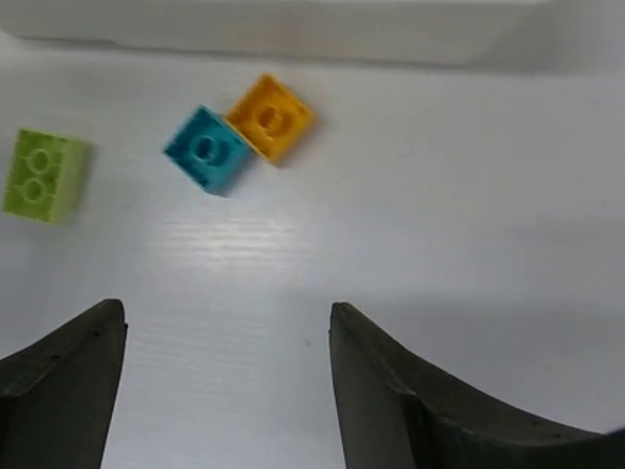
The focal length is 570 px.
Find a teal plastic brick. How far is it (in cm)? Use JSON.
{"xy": [208, 148], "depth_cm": 28.9}
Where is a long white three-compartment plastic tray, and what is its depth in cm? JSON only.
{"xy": [205, 18], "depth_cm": 24.7}
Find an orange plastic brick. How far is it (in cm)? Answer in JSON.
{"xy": [271, 118], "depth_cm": 28.3}
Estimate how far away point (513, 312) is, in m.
0.271
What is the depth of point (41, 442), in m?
0.091
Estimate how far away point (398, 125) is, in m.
0.283
